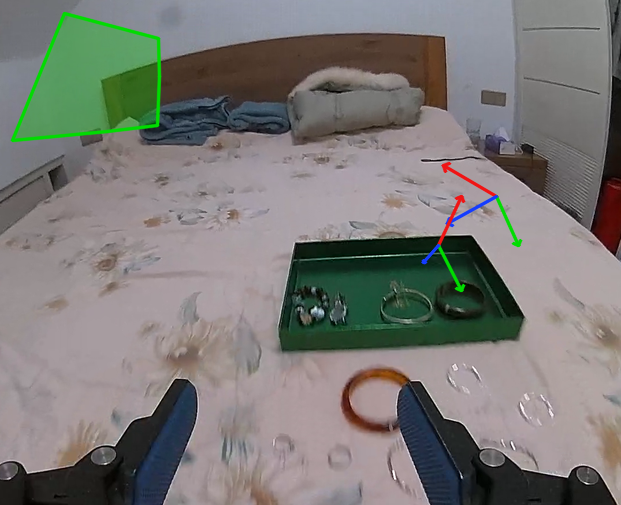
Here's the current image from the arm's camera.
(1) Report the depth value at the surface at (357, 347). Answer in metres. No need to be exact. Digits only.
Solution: 0.4
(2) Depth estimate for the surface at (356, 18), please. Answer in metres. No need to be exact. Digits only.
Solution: 1.5
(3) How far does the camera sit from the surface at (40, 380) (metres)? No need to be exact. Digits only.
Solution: 0.4
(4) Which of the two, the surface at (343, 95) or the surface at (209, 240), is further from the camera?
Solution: surface at (343, 95)
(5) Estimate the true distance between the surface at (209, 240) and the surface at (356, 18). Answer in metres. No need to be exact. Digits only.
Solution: 1.5
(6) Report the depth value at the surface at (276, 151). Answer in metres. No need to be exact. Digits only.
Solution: 1.3
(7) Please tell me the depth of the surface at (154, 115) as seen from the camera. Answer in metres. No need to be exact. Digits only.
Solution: 1.4
